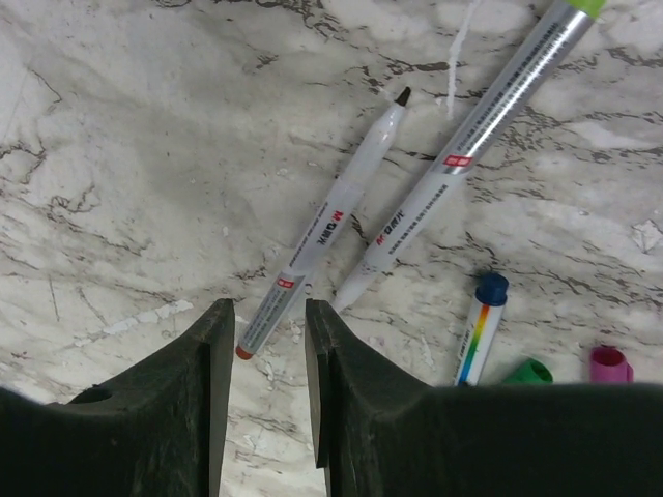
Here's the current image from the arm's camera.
Prompt: Suppose a hand presses on the camera-view left side of the blue cap @ <490, 294> and shoves it sideways; will the blue cap @ <490, 294> go away from the gripper or toward the gripper?
Response: Away from the gripper.

Prompt: Which of the two gets the larger horizontal pixel coordinate, the magenta cap @ <609, 367> or the white pen @ <347, 191>?
Response: The magenta cap.

Prompt: Between the white pen @ <347, 191> and the blue cap @ <490, 294>, which would min() with key set to pixel x return, the blue cap @ <490, 294> or the white pen @ <347, 191>?
Response: The white pen.

Prompt: Reading the picture downward from its upper edge, which comes last, the white pen @ <347, 191> or the magenta cap @ <609, 367>?
Response: The magenta cap.

Prompt: A scanner reads this picture one horizontal line at a time, beginning with the bottom line. Which of the magenta cap @ <609, 367> or the white pen @ <347, 191> does it reach first?
Response: The magenta cap.

